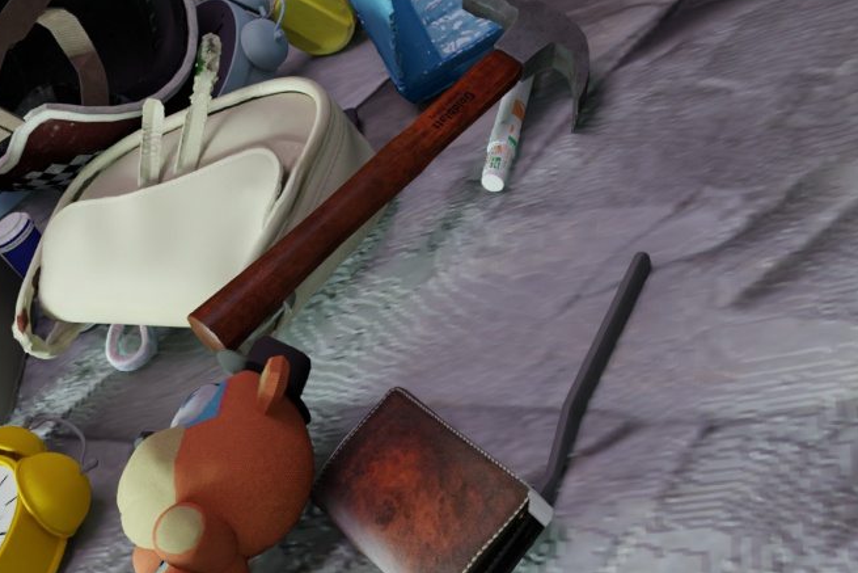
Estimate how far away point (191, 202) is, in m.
0.690
